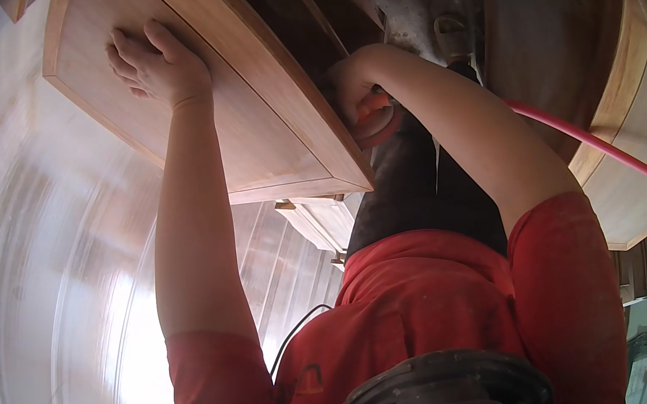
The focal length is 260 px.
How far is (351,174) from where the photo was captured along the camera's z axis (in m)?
0.35

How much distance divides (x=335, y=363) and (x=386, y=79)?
0.26 metres

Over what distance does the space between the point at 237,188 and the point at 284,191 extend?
10.3 cm

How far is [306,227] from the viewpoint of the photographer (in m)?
0.92

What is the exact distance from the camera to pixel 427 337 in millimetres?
173

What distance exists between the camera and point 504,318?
0.482 ft

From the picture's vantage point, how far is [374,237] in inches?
19.63

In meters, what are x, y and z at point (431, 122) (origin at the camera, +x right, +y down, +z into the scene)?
(0.099, -0.075, 0.217)

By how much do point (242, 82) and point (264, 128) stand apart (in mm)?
73

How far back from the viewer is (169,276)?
0.18 m

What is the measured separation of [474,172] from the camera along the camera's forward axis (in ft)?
0.67

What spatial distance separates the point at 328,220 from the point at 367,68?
2.143ft

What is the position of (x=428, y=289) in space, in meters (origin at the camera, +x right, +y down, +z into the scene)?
(0.092, 0.075, 0.202)

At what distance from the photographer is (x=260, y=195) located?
48.7cm

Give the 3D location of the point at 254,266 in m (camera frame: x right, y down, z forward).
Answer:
(-0.290, 0.264, 1.027)

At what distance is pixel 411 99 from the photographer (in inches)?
8.66
